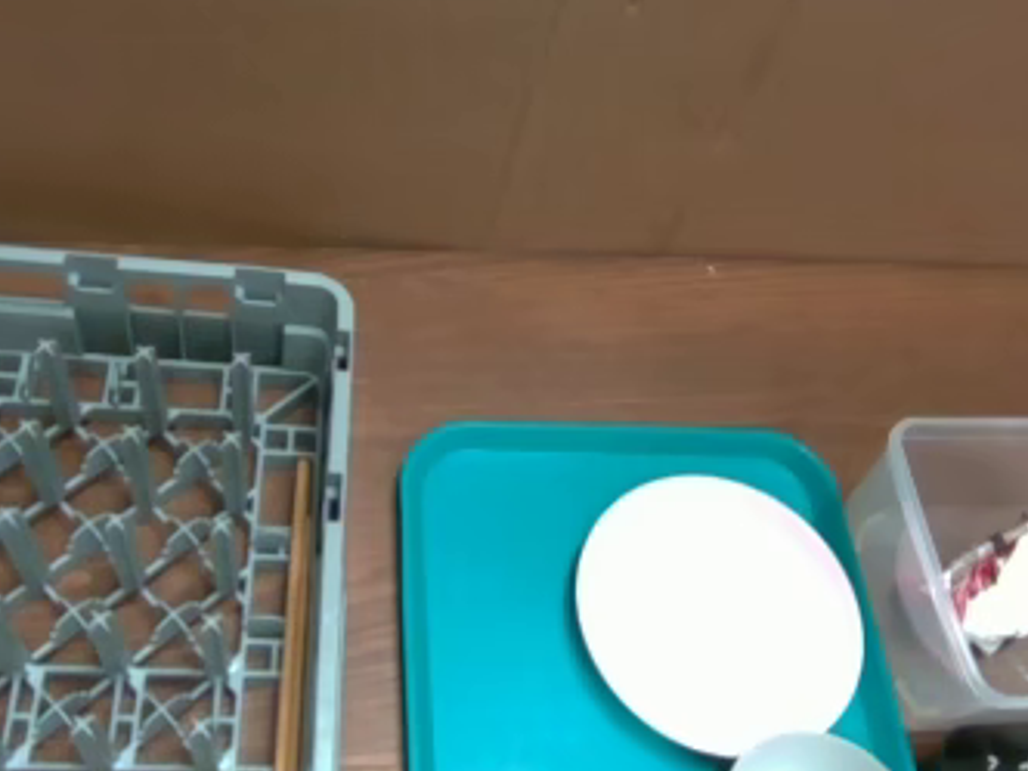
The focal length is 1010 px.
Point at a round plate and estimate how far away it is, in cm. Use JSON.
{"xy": [719, 605], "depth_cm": 63.8}
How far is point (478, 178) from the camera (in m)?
0.694
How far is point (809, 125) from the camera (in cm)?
68.8
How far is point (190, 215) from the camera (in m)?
0.692
